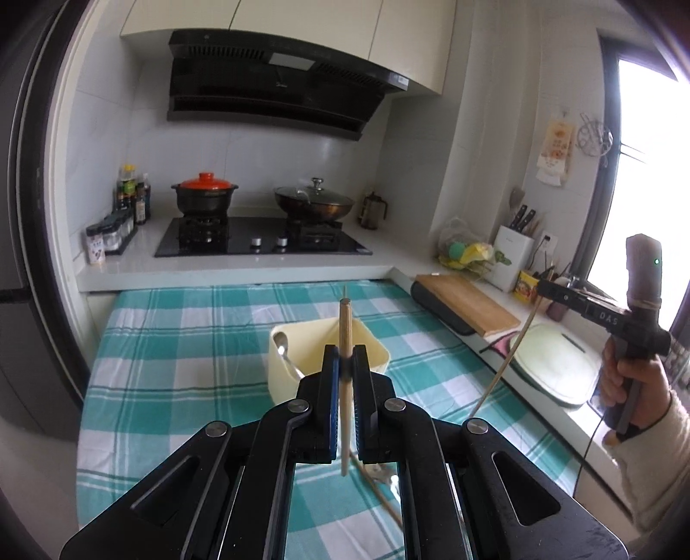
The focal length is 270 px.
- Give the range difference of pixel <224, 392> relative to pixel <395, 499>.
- 11.6 cm
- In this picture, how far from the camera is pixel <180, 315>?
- 54.1 cm
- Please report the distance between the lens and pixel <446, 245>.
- 102.3 cm
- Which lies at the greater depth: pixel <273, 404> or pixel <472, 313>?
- pixel <472, 313>
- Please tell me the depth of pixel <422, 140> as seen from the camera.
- 103.2 cm
